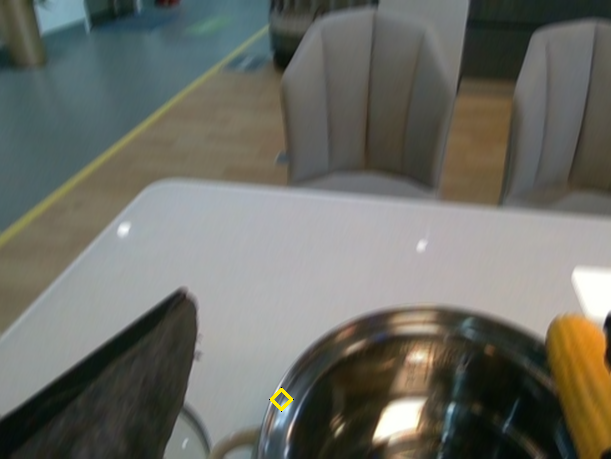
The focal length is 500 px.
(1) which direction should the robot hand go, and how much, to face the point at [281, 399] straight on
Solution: 0.057 metres left / 0.211 metres down
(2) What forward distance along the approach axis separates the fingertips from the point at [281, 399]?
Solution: 0.147 metres
